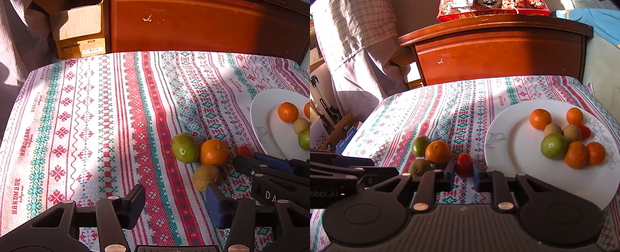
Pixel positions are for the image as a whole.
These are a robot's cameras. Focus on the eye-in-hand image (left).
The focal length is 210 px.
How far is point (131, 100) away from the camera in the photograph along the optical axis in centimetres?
28.8

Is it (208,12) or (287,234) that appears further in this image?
(208,12)

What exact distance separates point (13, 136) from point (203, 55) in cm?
33.6

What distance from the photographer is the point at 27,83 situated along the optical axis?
0.992 ft

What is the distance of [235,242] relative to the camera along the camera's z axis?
59mm

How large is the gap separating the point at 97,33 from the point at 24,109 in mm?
287

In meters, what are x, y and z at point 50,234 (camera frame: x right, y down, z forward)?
(-0.042, 0.040, 0.066)

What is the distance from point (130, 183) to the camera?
20.8cm

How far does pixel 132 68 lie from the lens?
0.335 metres

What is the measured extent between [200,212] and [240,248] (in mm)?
140

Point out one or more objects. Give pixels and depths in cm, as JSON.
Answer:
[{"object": "kiwi", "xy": [205, 177], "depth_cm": 19.0}]

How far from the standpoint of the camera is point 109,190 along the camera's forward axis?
0.199 meters

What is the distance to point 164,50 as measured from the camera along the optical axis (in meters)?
0.375

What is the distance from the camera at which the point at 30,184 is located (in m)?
0.193

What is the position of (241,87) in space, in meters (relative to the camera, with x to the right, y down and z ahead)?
(0.140, -0.064, 0.320)

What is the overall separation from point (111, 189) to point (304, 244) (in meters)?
0.179

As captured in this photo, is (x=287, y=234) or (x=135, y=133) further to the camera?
(x=135, y=133)

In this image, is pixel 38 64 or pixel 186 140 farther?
pixel 38 64
